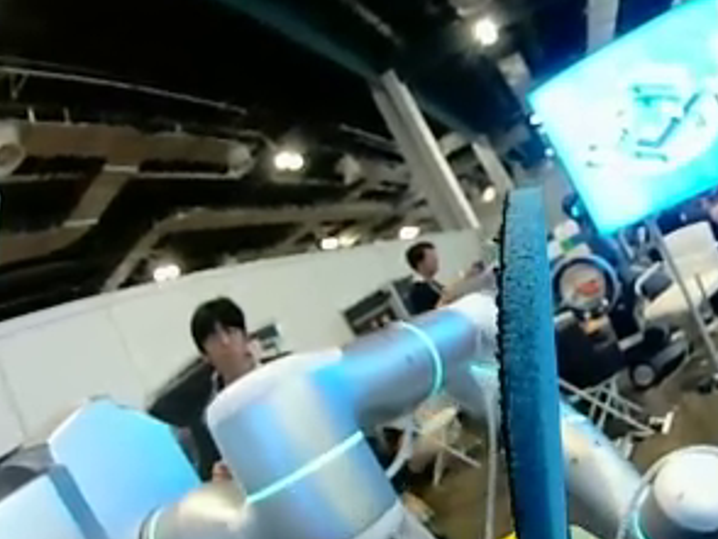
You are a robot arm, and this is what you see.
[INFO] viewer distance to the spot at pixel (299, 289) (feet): 16.6
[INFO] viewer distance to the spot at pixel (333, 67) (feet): 18.2
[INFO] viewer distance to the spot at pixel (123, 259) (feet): 16.5
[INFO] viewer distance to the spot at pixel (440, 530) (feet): 9.8
